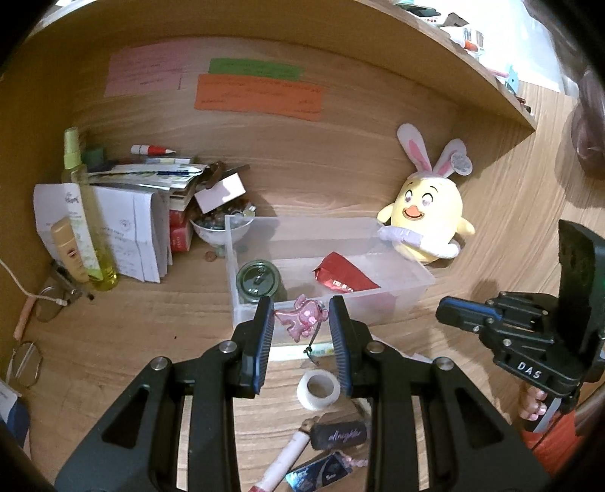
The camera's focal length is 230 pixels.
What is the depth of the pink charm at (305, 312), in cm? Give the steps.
Actual size ≈ 2.4 cm
Edge pixels: (286, 328), (319, 302)
Size in pixels = √((319 - 286)² + (328 - 302)²) = 42 px
Distance = focal length × actual size / size in pixels = 230 × 2.4 / 42 = 13.1 cm
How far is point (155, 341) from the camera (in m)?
0.206
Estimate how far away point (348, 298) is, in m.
0.225
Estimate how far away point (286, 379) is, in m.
0.210
